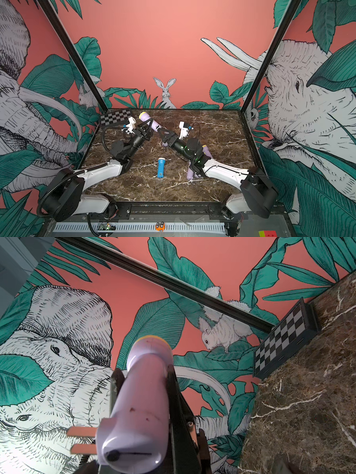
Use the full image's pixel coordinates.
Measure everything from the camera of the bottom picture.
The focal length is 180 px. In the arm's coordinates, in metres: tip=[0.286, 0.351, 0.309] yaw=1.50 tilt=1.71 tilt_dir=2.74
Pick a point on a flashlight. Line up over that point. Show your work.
Flashlight: pixel (142, 403)
Where the gripper would land: (186, 470)
Error right in the picture ≈ 0.016 m (measured parallel to the ground, though from here the point appears left of the landing spot)
Error up in the picture ≈ 0.016 m
Picture right, in the arm's axes = (cos(yaw), sin(yaw)) = (cos(1.50), sin(1.50)) = (0.071, 0.997)
Picture up, in the arm's axes = (-sin(yaw), cos(yaw)) = (-0.997, 0.071)
Move = error right × picture right + error up × picture up = 0.016 × (0.071, 0.997) + 0.016 × (-0.997, 0.071) = (-0.015, 0.017) m
New position = tip + move = (0.286, 0.351) + (-0.015, 0.017) = (0.271, 0.368) m
Distance to move = √((-0.015)² + 0.017²) = 0.023 m
Already lined up (within 0.02 m)? 0.023 ≥ 0.02, so no
